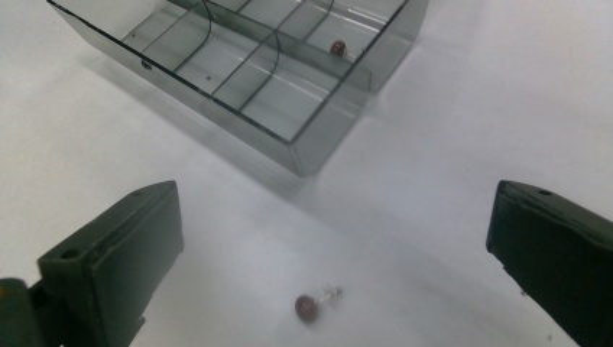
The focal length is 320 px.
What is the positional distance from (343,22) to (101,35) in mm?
139

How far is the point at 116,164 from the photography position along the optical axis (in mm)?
181

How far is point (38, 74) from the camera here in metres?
0.223

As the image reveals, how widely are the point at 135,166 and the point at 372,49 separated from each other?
14.2 cm

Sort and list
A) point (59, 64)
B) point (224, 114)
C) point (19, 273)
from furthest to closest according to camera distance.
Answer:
point (59, 64) → point (19, 273) → point (224, 114)

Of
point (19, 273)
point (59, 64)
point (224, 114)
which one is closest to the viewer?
point (224, 114)

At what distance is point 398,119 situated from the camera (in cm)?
17.0

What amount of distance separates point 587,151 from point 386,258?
111mm

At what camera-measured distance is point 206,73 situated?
0.199 m

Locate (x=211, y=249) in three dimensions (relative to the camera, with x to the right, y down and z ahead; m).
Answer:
(-0.046, 0.037, 0.153)

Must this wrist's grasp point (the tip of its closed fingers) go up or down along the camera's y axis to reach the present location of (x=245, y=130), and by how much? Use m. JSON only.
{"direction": "up", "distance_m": 0.026}

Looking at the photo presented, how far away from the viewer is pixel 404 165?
0.520ft

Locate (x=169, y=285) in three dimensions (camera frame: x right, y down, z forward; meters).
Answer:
(-0.065, 0.053, 0.149)

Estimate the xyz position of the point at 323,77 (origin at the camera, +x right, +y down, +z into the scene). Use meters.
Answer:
(0.010, -0.055, 0.181)

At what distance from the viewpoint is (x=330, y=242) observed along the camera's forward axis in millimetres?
148

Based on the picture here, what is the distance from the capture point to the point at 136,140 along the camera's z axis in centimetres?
18.6

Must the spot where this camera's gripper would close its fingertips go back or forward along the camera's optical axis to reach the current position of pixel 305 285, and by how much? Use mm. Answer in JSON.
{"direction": "forward", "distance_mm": 29}

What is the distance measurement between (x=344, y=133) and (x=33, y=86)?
221 mm

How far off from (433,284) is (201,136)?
0.142 m

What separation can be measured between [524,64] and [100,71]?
26.8 cm

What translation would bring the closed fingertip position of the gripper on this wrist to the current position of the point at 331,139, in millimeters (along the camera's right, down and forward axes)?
(4, -23, 44)

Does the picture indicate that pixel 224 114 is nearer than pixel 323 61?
Yes

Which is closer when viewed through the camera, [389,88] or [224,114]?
[224,114]

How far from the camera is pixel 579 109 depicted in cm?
16.0

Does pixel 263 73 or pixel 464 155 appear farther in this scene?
pixel 263 73

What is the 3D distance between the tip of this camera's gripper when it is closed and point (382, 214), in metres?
0.048

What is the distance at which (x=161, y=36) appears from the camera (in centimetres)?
20.3
